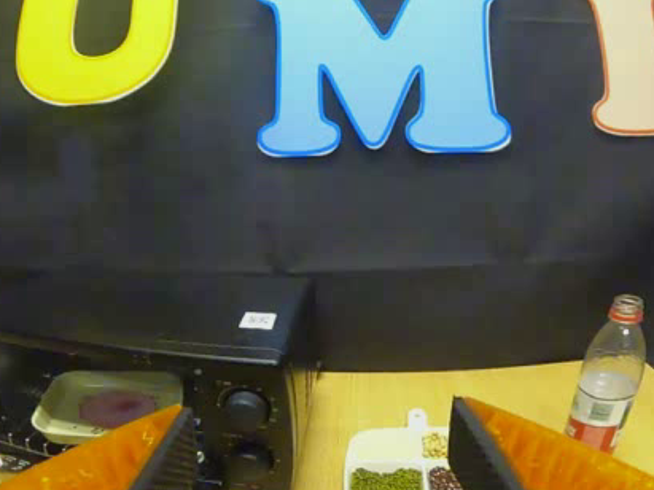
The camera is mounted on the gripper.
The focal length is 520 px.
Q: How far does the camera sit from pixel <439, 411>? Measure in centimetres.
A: about 61 cm
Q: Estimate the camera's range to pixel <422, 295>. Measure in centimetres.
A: about 70 cm
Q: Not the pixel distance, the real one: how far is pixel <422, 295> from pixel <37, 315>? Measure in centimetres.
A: about 49 cm
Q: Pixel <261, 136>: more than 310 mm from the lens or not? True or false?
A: true
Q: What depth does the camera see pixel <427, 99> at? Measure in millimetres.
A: about 636 mm
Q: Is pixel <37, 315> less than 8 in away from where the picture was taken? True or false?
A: false
